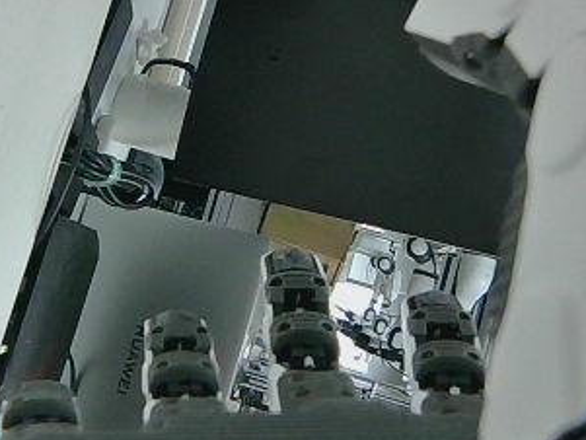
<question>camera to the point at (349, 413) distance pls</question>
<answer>Approx. 12.3 centimeters.</answer>
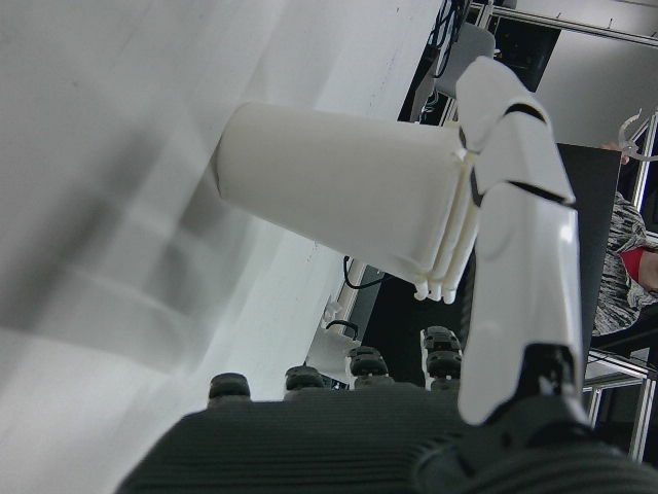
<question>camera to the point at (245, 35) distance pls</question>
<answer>Approx. 21.0 centimeters.</answer>
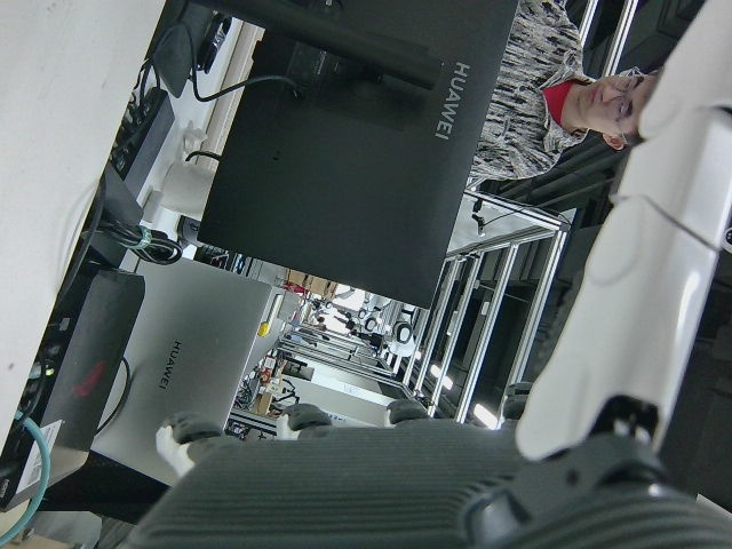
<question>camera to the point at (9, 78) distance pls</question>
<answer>Approx. 30.8 centimeters.</answer>
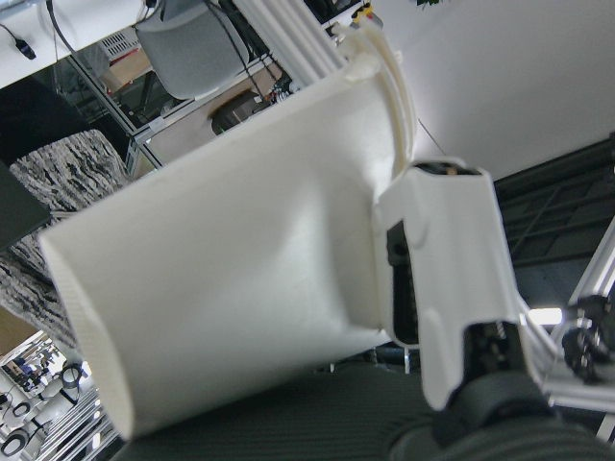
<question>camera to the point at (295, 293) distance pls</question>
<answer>Approx. 22.9 centimeters.</answer>
